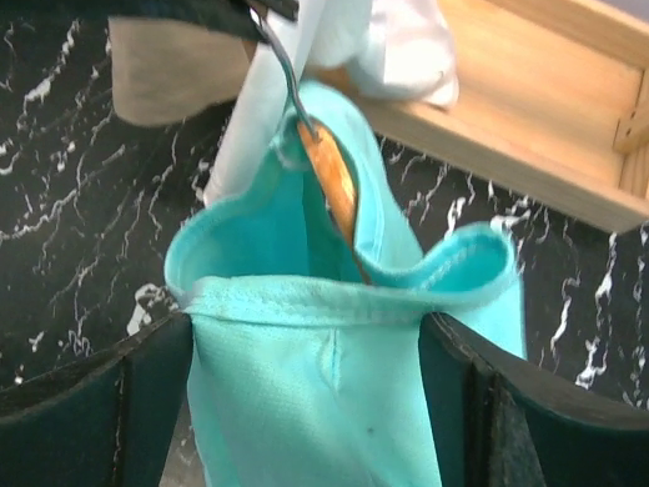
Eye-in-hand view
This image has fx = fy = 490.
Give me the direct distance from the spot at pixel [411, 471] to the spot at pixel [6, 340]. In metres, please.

0.399 m

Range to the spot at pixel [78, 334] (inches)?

16.7 in

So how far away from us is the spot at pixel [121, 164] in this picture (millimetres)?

476 mm

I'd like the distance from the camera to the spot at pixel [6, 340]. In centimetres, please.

41.6 cm

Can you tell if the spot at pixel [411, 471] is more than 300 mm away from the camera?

No

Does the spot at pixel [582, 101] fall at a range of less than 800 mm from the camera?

Yes

